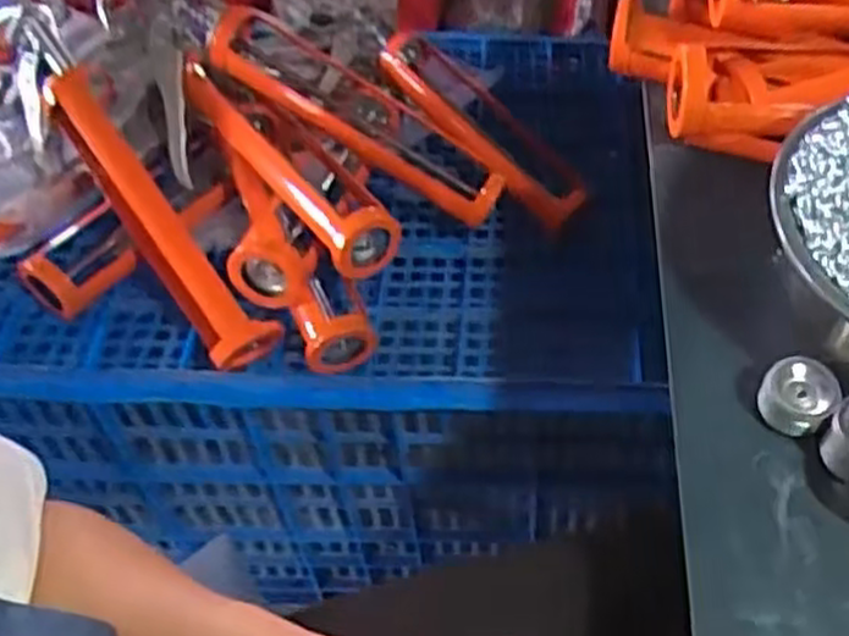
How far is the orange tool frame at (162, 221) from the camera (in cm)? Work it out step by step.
Edges: (49, 87), (258, 356)
Physical span ≈ 24.6 cm
Span in the image = √((258 − 49)² + (356 − 87)²) = 341 px
Focal length ≈ 910 px
Distance from the camera = focal length × physical span / span in the image = 910 × 24.6 / 341 = 65.6 cm
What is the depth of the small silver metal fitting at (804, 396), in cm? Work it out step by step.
Edges: (756, 396), (843, 396)
Physical span ≈ 4.2 cm
Span in the image = 843 − 756 = 87 px
Distance from the camera = focal length × physical span / span in the image = 910 × 4.2 / 87 = 43.9 cm
